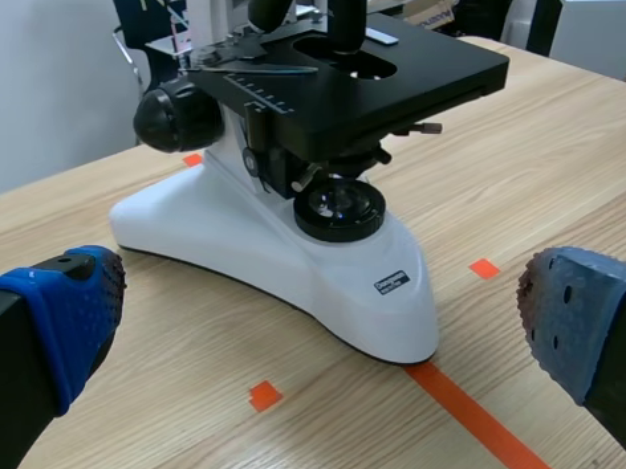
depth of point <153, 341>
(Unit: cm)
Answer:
About 38.3 centimeters
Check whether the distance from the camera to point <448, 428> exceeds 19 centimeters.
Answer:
Yes
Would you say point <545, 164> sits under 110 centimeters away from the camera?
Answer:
Yes
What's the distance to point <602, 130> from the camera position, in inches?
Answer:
About 24.4 inches
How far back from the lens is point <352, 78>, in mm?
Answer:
About 286 millimeters
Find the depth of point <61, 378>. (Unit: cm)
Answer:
About 9.3 centimeters
